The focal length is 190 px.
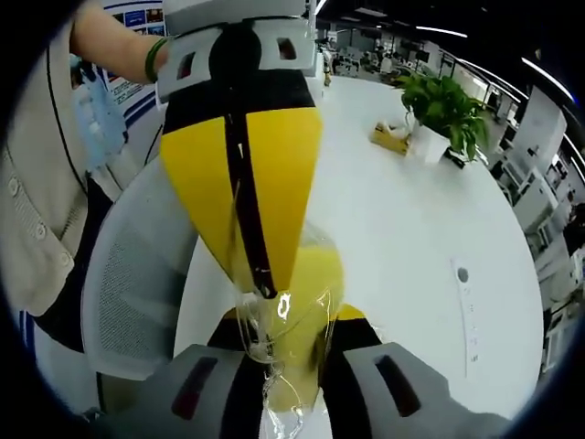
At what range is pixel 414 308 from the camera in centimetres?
27.9

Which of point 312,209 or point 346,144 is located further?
point 346,144

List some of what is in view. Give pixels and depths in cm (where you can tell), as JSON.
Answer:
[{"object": "potted plant", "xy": [439, 114], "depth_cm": 37.3}, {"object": "clear plastic wrap", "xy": [274, 343]}]

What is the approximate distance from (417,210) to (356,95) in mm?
907

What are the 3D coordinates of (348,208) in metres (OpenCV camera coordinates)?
(0.123, -0.016, 0.421)

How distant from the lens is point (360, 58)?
379.9 cm

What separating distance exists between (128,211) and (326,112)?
803mm

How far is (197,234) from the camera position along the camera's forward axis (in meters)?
0.40

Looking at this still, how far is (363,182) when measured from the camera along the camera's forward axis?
18.67 inches

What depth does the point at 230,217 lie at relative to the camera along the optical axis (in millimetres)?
60

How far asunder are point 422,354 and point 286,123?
40.0cm

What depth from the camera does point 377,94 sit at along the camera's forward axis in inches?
40.78

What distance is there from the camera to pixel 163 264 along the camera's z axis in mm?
312

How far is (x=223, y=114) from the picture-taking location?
60 mm

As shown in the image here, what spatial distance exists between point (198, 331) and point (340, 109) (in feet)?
3.12

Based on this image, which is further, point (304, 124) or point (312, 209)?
point (312, 209)

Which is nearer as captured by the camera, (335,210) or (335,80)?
(335,210)

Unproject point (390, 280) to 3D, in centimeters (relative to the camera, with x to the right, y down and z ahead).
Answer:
(18.3, 12.1, 31.7)
